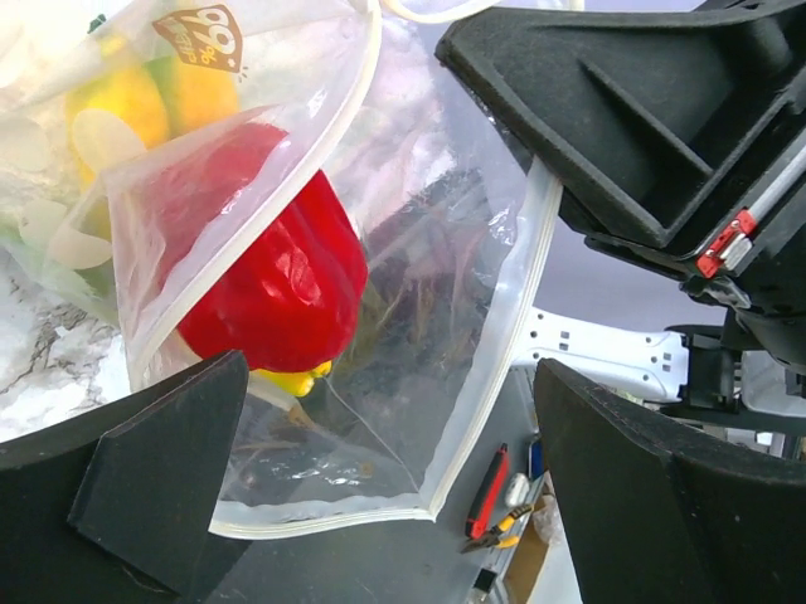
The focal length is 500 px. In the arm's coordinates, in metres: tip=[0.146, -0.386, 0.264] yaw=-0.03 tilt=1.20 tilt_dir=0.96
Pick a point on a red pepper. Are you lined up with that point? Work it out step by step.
Red pepper: at (283, 305)
Spot straight below the gripper: (63, 344)
Error right in the image ≈ -0.007 m (measured parallel to the ground, though from here the point appears right of the landing spot)
Error up in the image ≈ 0.020 m
Image right, in the arm's axes = (cos(yaw), sin(yaw)) = (cos(-0.03), sin(-0.03)) = (1.000, -0.030)
Image up, in the arm's axes = (-sin(yaw), cos(yaw)) = (0.030, 1.000)
Move = error right × image right + error up × image up = -0.007 × (1.000, -0.030) + 0.020 × (0.030, 1.000) = (-0.006, 0.020) m
New position = tip + move = (0.146, -0.386) + (-0.006, 0.020) = (0.140, -0.366) m
Distance to move = √((-0.006)² + 0.020²) = 0.021 m
Lined up (within 0.02 m)? 0.021 ≥ 0.02, so no
